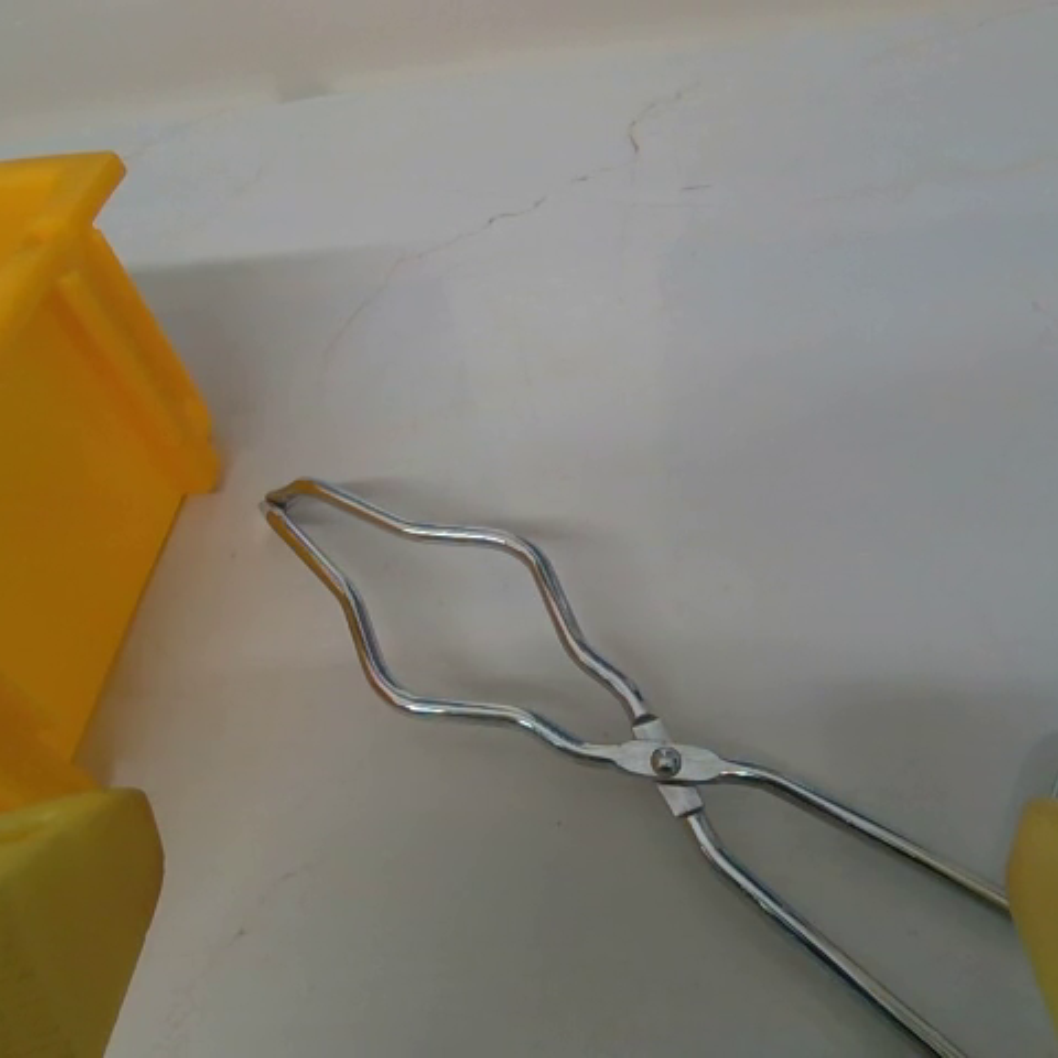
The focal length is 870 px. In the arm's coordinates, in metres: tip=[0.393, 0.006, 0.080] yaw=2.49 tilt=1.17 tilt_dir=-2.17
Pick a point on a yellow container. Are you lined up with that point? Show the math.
Yellow container: pixel (40, 430)
Where the gripper would land if lowered vertically: (626, 985)
Offset right in the image ≈ -0.110 m
Offset up in the image ≈ 0.088 m
Image right, in the arm's axes = (cos(yaw), sin(yaw)) = (cos(2.49), sin(2.49)) = (-0.795, 0.606)
Image up, in the arm's axes = (-sin(yaw), cos(yaw)) = (-0.606, -0.795)
Move = offset right · image right + offset up · image up = -0.110 · (-0.795, 0.606) + 0.088 · (-0.606, -0.795) = (0.034, -0.137) m
Goal = tip + move = (0.393, 0.006) + (0.034, -0.137) = (0.427, -0.131) m
Distance to move = √(0.034² + (-0.137)²) = 0.141 m
Lined up (within 0.02 m)? 0.141 ≥ 0.02, so no
